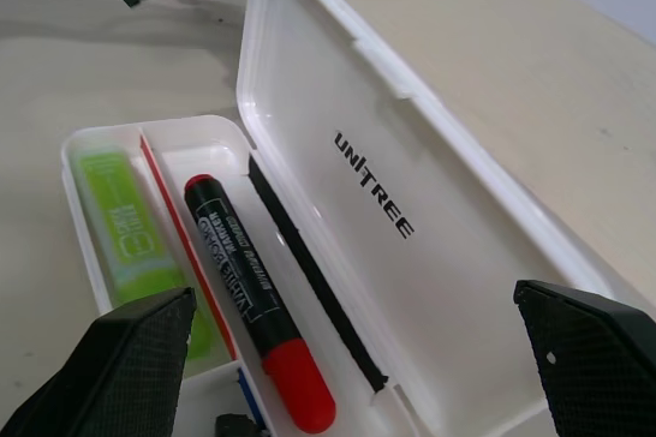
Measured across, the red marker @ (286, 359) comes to 17 mm.
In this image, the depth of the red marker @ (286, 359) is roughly 184 mm.
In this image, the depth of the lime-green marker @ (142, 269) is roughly 197 mm.
